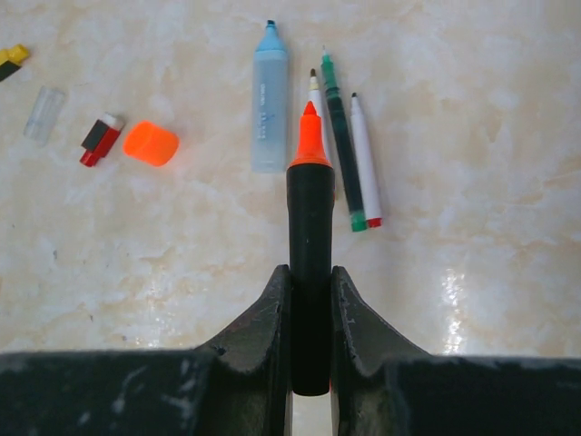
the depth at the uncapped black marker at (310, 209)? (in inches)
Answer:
I'd estimate 5.0 in.
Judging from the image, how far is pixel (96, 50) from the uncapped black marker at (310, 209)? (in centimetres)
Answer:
I'd say 27.0 cm.
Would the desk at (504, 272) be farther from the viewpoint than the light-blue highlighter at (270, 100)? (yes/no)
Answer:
No.
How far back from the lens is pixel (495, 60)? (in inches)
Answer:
9.1 in from the camera.
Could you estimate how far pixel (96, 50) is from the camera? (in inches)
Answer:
About 12.2 in from the camera.
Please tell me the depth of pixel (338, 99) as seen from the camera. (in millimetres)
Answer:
248 mm.
